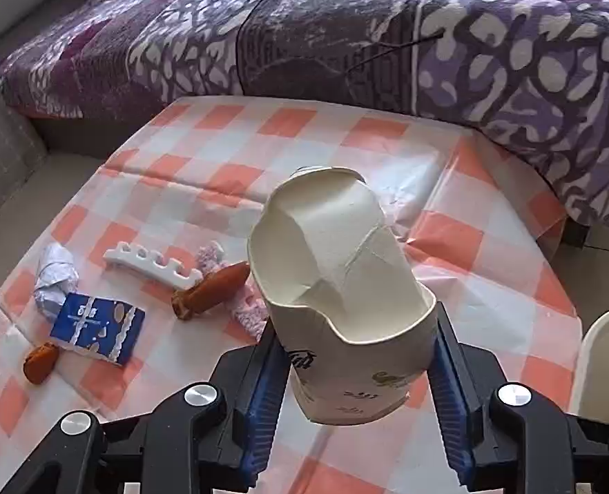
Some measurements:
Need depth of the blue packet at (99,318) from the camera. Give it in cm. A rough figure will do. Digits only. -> 36
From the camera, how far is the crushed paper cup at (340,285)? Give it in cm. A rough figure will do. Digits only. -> 10
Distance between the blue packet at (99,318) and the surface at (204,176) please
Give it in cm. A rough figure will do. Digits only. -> 19
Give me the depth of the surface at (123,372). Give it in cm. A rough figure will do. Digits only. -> 34
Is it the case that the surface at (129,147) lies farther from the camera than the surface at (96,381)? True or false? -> True.
